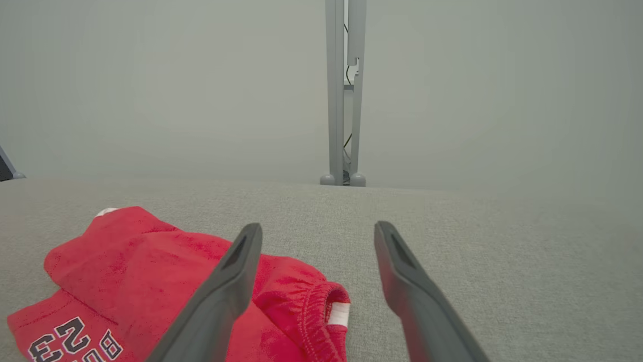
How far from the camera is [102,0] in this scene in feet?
1.818

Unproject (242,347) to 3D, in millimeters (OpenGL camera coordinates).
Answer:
(-44, -93, -145)

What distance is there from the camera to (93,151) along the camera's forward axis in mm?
708

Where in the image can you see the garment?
(168, 274)

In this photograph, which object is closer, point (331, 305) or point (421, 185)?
point (331, 305)

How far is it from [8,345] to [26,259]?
112mm

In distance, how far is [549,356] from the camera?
0.173 m

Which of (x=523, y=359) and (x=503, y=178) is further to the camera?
(x=503, y=178)

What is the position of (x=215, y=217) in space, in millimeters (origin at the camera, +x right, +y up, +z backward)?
(-125, -42, -320)

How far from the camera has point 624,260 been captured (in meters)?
0.256

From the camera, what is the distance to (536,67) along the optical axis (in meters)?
0.534

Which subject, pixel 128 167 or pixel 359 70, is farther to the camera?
pixel 128 167

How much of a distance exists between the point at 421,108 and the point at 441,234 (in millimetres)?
380

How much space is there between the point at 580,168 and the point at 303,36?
652 millimetres

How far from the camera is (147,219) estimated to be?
24.6 cm

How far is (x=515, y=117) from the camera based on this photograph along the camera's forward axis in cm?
57.8

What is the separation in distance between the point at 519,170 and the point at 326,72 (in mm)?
474

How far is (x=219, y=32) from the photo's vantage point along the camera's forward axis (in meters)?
0.571
